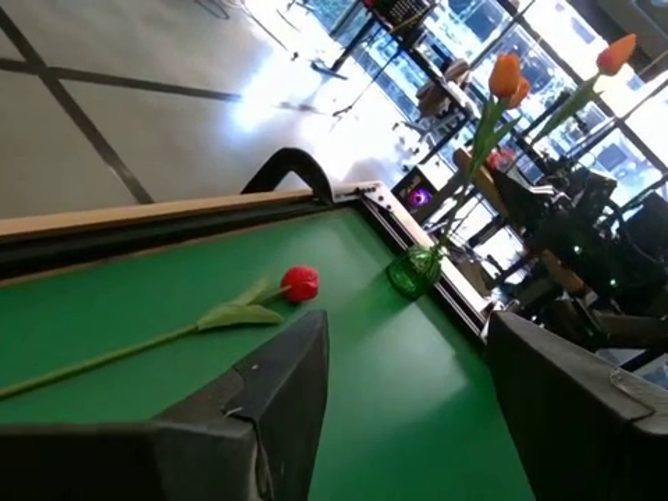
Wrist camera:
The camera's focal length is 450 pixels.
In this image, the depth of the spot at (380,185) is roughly 32.7 in.
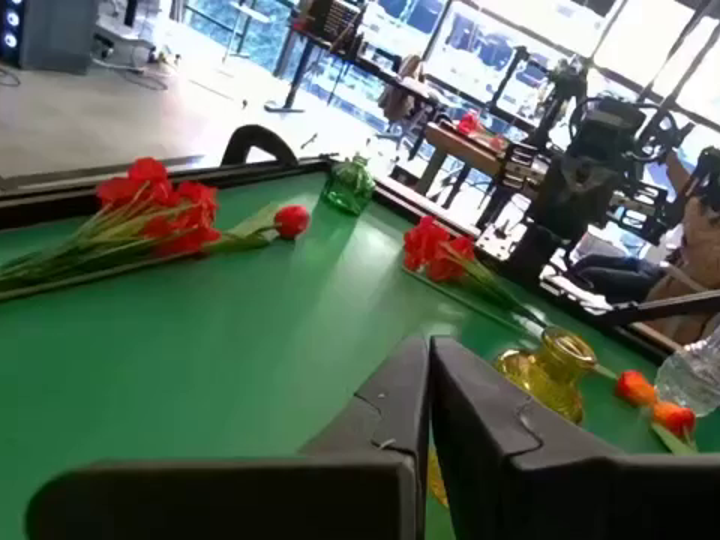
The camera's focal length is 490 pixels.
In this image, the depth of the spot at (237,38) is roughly 197.8 in.
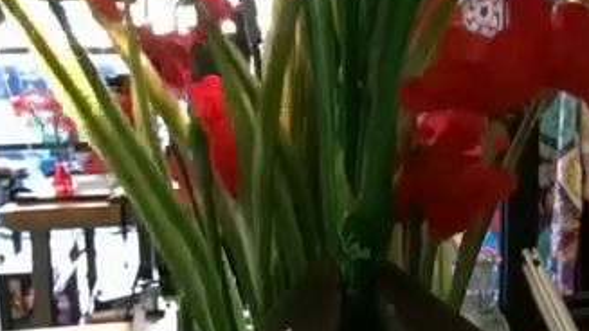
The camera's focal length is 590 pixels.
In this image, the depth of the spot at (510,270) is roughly 26.6 in.
